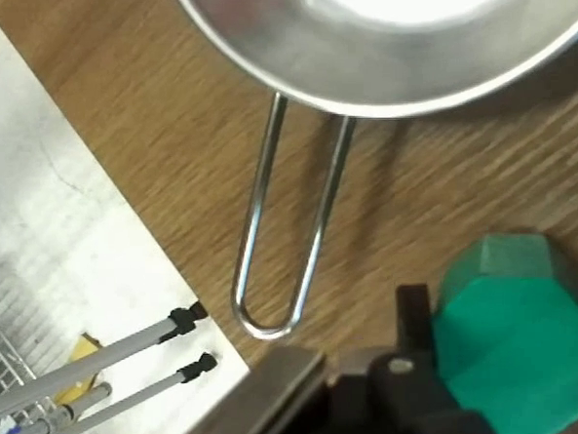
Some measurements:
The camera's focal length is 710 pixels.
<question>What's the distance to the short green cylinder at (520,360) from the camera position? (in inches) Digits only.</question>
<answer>5.9</answer>
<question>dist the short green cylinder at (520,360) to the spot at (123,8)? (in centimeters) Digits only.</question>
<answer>16.9</answer>
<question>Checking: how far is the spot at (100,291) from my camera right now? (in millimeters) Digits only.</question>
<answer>1234</answer>
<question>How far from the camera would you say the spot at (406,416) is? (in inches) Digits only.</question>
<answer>4.2</answer>
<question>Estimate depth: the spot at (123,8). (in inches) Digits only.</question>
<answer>9.6</answer>
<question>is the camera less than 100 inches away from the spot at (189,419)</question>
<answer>Yes</answer>
